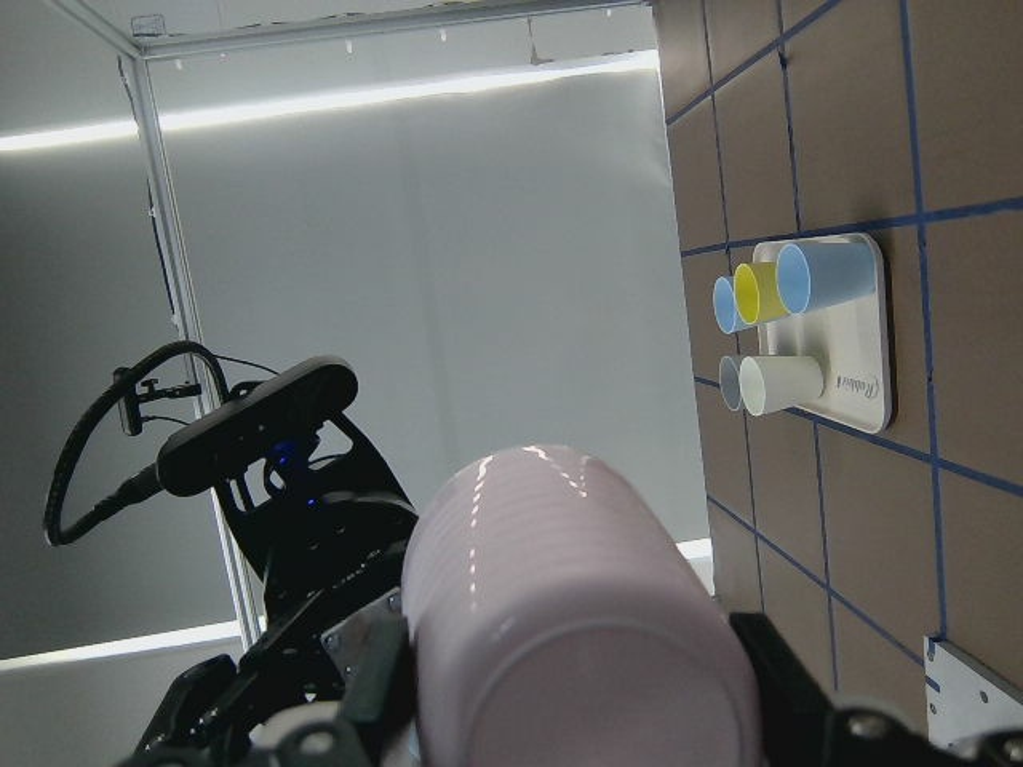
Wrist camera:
Quick one: is the IKEA cup at column 776, row 384 under 5 centimeters wide?
Answer: No.
To pick up the light blue cup at column 822, row 275, how wide is it across? In cm, please.
Answer: 6.5
Which is closest to the camera between the light blue cup at column 822, row 275 and the yellow cup at column 758, row 302?
Answer: light blue cup
What distance is the IKEA cup at column 776, row 384 from the camera at? In cm, please.
Answer: 92.4
